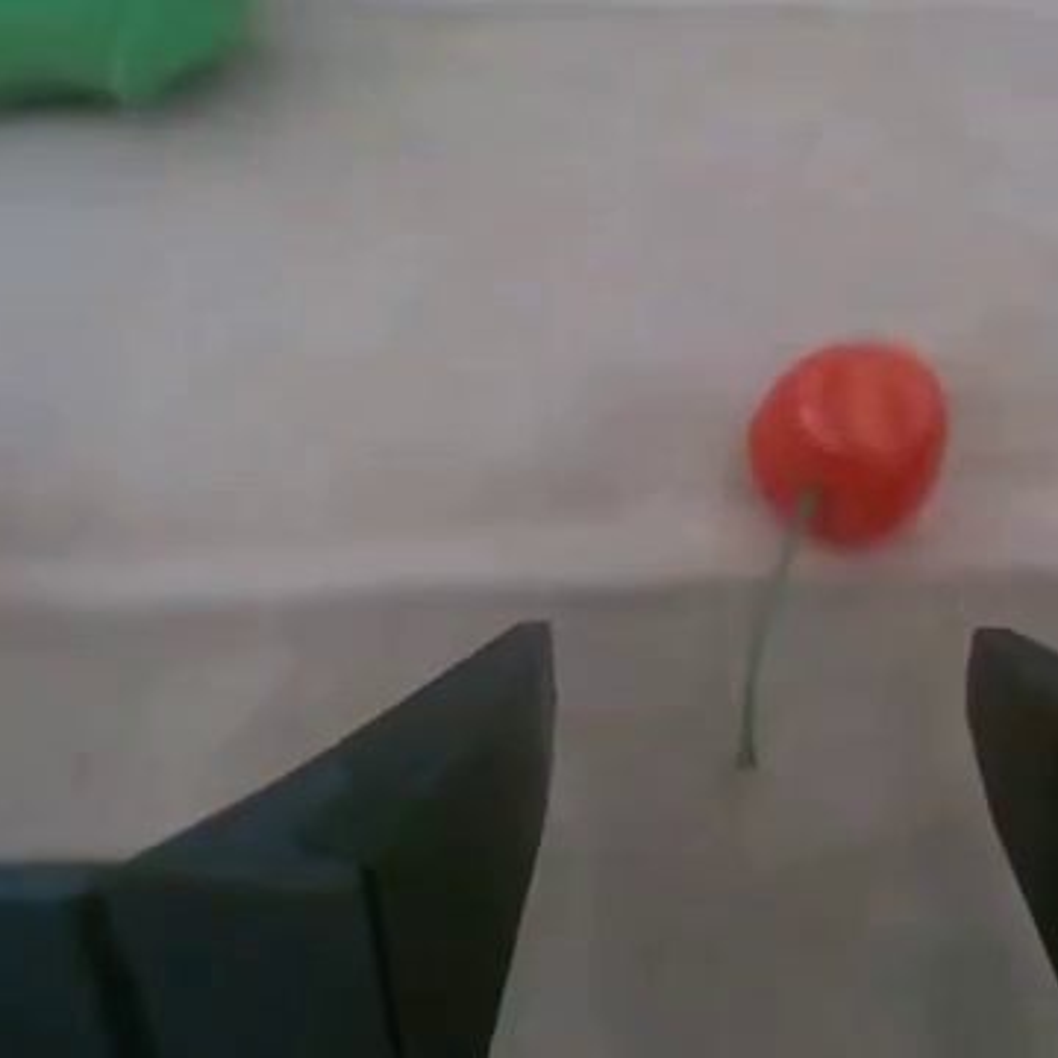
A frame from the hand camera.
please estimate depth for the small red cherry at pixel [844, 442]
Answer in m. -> 0.117
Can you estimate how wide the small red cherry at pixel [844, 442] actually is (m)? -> 0.025
